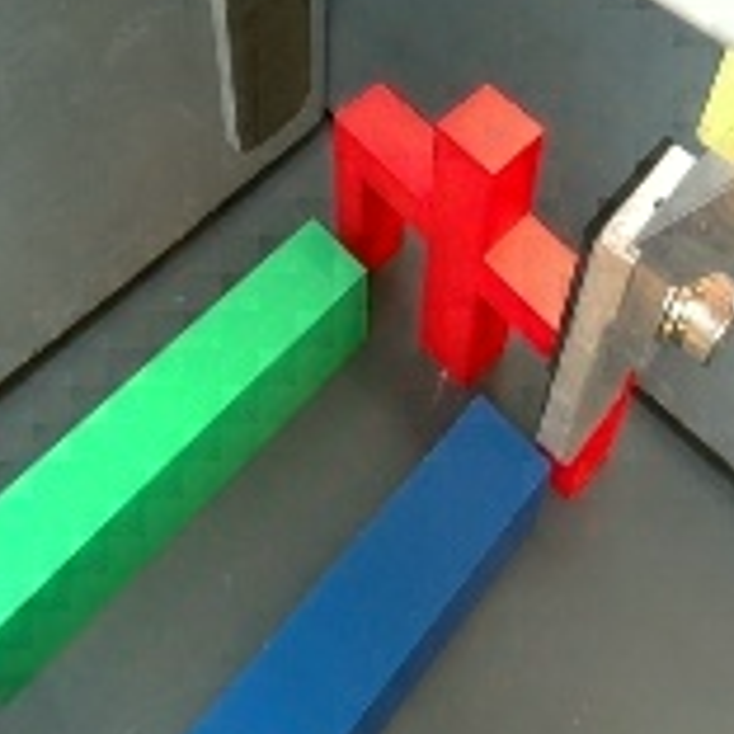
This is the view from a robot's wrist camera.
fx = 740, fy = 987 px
more distant: the blue bar at pixel column 312, row 703 or the spot at pixel column 16, row 289 - The spot at pixel column 16, row 289
closest between the spot at pixel column 397, row 237 and the spot at pixel column 411, row 463 - The spot at pixel column 411, row 463
the spot at pixel column 336, row 96 depth - 44.1 cm
measured depth of the spot at pixel column 58, row 637 - 28.4 cm
the spot at pixel column 223, row 529 camera depth - 31.5 cm
point-to-point distance the blue bar at pixel column 312, row 703–the spot at pixel column 336, row 96 - 28.5 cm
spatial distance the spot at pixel column 223, row 529 to the spot at pixel column 58, row 637 - 7.2 cm
